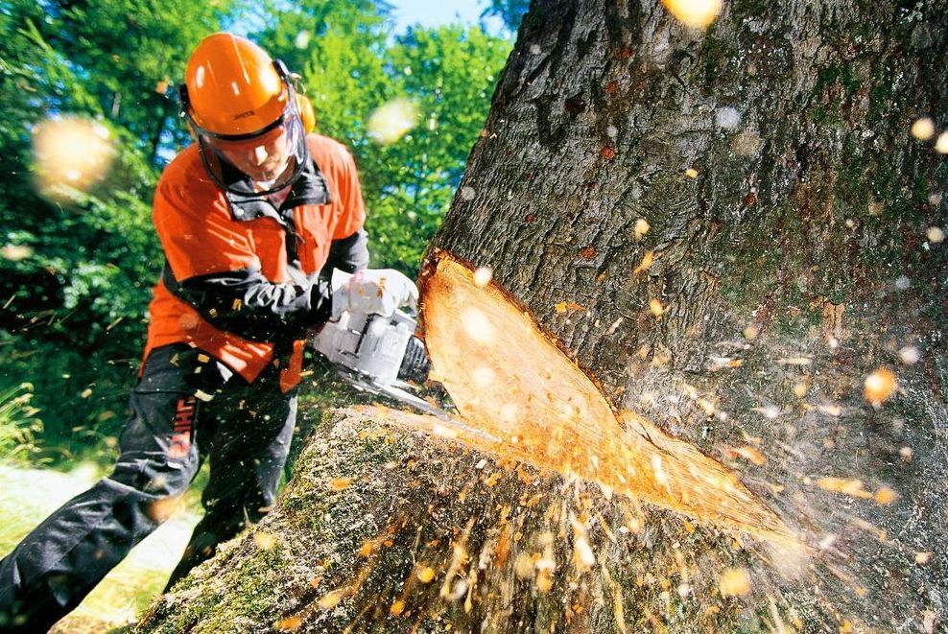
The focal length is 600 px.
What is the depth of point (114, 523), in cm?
104.5
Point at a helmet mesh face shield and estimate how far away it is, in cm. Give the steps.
Pixel: (257, 157)
Endpoints: (205, 167), (305, 147)
Size in pixels = sqrt((305 - 205)^2 + (167 - 147)^2) = 102 px
Physical size ≈ 21.0 cm
Depth = focal length * physical size / size in pixels = 600 * 21.0 / 102 = 123.5 cm
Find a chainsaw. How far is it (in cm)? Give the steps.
Pixel: (379, 356)
Endpoints: (326, 322), (448, 415)
Size in pixels = sqrt((448 - 326)^2 + (415 - 322)^2) = 153 px
Physical size ≈ 32.4 cm
Depth = focal length * physical size / size in pixels = 600 * 32.4 / 153 = 127.1 cm
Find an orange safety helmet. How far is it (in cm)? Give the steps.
Pixel: (240, 106)
Endpoints: (205, 37), (282, 187)
Size in pixels = sqrt((282 - 205)^2 + (187 - 37)^2) = 169 px
Physical size ≈ 33.6 cm
Depth = focal length * physical size / size in pixels = 600 * 33.6 / 169 = 119.3 cm
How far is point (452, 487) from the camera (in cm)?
88.9
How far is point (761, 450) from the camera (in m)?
0.78
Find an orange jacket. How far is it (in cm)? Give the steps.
Pixel: (253, 261)
Endpoints: (146, 357), (351, 157)
Size in pixels = sqrt((351 - 146)^2 + (357 - 157)^2) = 286 px
Physical size ≈ 58.8 cm
Depth = focal length * physical size / size in pixels = 600 * 58.8 / 286 = 123.4 cm
